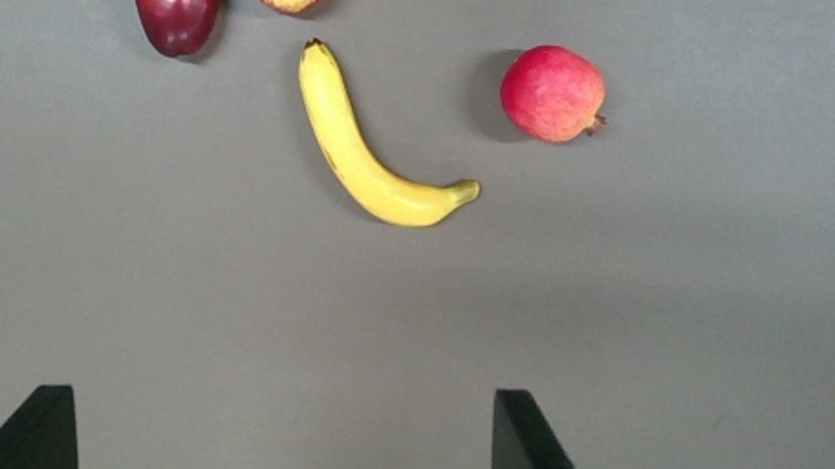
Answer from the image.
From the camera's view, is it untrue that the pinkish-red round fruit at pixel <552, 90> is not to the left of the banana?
no
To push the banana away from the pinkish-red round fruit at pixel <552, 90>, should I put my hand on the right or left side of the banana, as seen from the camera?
right
